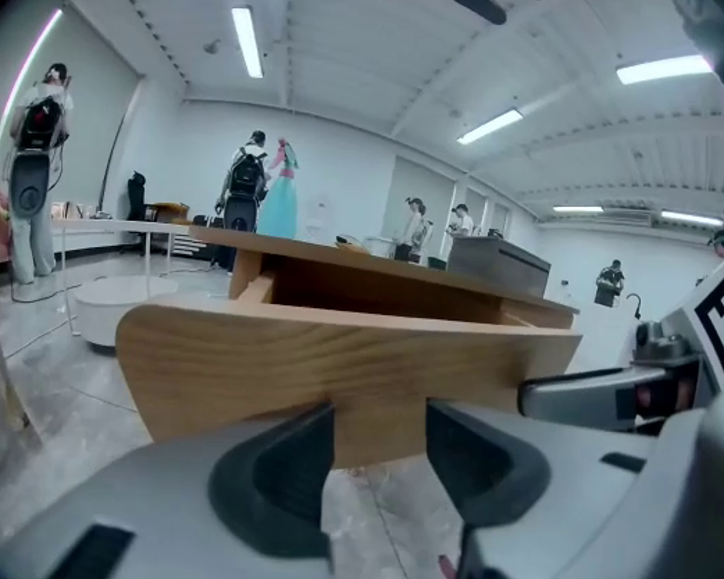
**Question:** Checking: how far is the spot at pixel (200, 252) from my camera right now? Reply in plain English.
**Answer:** In this image, the depth of the spot at pixel (200, 252) is roughly 2.43 m.

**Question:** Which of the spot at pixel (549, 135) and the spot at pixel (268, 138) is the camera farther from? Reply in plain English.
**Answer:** Out of the spot at pixel (549, 135) and the spot at pixel (268, 138), the one further from the camera is the spot at pixel (268, 138).

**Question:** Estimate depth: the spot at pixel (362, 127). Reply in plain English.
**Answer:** From where the picture was taken, the spot at pixel (362, 127) is about 3.03 m away.

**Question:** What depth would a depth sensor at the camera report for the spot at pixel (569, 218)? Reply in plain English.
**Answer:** Measured from the camera, the spot at pixel (569, 218) is 3.60 m away.

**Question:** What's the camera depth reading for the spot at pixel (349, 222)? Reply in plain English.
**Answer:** The distance from the camera to the spot at pixel (349, 222) is 3.50 m.

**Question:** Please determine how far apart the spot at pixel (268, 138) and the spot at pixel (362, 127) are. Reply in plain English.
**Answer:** The distance of the spot at pixel (268, 138) from the spot at pixel (362, 127) is about 1.51 m.

